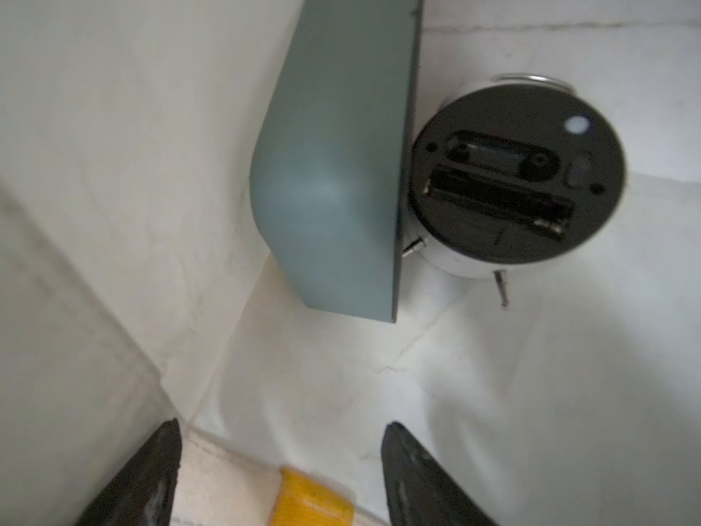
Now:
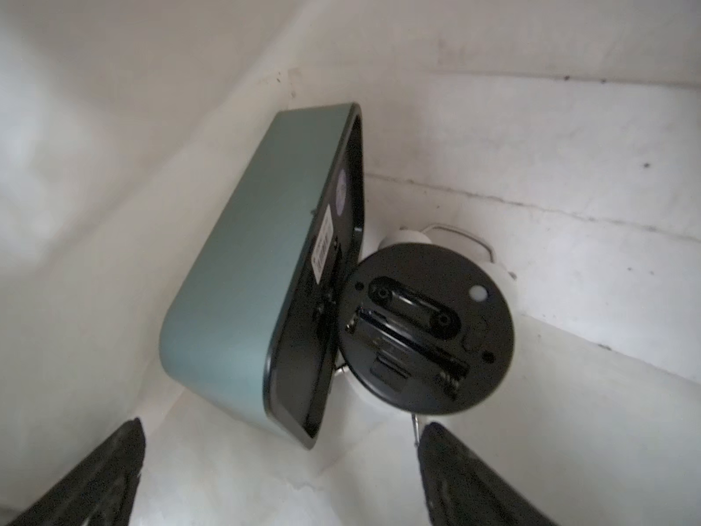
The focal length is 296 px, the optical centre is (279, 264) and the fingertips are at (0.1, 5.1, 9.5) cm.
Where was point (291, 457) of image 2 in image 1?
[368, 344]
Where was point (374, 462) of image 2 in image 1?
[454, 337]
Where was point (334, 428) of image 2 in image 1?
[408, 311]
